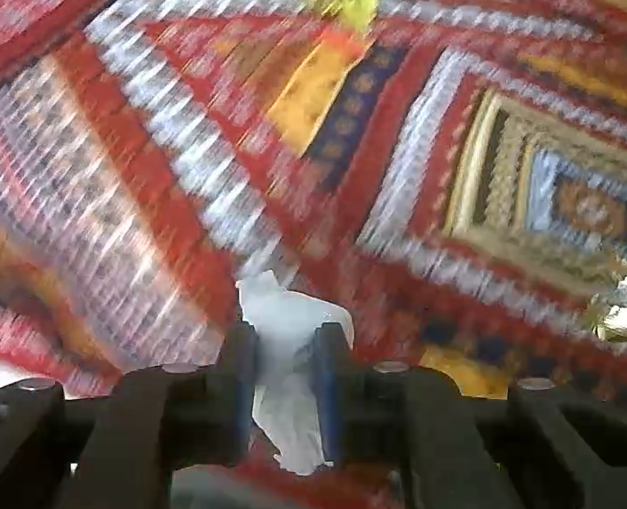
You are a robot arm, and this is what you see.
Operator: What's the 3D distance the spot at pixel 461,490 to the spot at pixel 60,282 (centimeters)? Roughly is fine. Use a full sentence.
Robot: The spot at pixel 461,490 and the spot at pixel 60,282 sit about 39 cm from each other.
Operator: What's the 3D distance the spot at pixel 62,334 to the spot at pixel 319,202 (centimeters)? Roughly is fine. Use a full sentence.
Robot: The spot at pixel 62,334 and the spot at pixel 319,202 sit about 21 cm from each other.
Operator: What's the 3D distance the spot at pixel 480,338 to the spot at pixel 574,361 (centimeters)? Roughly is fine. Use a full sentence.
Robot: The spot at pixel 480,338 and the spot at pixel 574,361 sit about 6 cm from each other.
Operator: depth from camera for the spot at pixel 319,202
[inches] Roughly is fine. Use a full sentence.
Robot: From the lens, the spot at pixel 319,202 is about 17 in away.
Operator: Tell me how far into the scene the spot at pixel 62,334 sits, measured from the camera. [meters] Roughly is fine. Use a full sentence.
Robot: Seen from the camera, the spot at pixel 62,334 lies at a depth of 0.46 m.
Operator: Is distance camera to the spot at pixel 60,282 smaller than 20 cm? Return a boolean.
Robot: False
